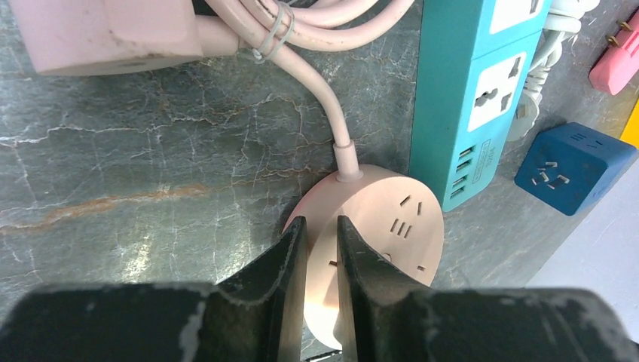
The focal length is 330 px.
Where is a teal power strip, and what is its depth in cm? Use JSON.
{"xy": [480, 34], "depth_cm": 13.1}
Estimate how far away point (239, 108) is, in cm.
12.7
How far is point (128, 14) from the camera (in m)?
0.07
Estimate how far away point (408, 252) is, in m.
0.18
